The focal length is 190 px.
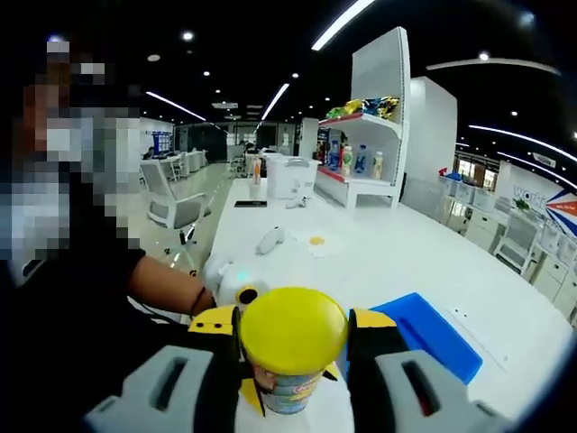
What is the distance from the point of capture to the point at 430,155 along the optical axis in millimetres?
2257

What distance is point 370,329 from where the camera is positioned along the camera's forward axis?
7.8 cm

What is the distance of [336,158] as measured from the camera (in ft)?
3.887

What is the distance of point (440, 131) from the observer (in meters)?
2.169

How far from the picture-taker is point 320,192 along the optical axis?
1.328m

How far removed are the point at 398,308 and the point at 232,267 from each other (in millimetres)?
309

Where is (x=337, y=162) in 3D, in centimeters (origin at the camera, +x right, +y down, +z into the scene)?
(25.3, -35.9, 118.5)

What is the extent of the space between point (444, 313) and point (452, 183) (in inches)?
95.15

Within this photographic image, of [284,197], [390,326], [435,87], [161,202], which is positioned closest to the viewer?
[390,326]

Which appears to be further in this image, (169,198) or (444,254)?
(169,198)

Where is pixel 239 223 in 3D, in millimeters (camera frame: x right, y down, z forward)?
(-244, 21, 761)

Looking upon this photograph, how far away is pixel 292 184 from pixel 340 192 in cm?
28.1

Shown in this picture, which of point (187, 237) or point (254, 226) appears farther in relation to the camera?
point (187, 237)

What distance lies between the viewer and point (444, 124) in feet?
7.064

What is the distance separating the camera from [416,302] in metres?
0.303

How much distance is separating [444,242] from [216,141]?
7.033 metres

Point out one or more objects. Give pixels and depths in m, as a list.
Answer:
- white tub (294, 177): 1.066 m

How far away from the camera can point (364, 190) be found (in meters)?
1.022
